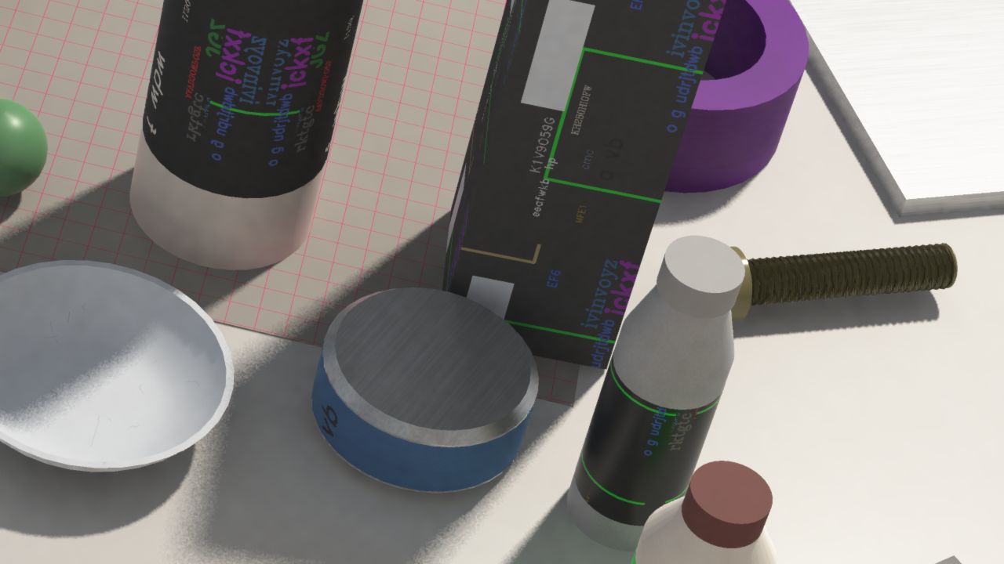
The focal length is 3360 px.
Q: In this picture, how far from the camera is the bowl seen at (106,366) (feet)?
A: 4.3 feet
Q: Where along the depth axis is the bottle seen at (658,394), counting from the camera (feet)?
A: 4.1 feet
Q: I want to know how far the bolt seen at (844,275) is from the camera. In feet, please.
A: 4.6 feet
